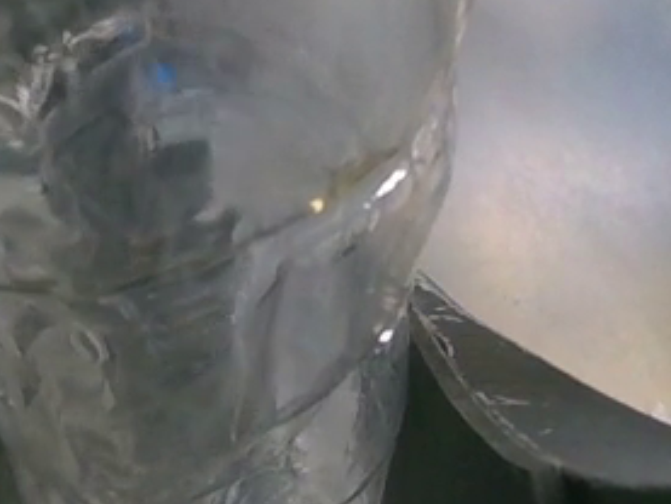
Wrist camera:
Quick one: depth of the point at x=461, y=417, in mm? 86
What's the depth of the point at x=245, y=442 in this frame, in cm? 10.2
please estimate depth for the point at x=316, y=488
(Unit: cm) 10.9
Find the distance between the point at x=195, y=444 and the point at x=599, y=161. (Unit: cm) 50.9
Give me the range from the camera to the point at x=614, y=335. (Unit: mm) 503
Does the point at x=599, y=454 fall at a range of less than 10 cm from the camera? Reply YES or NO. YES
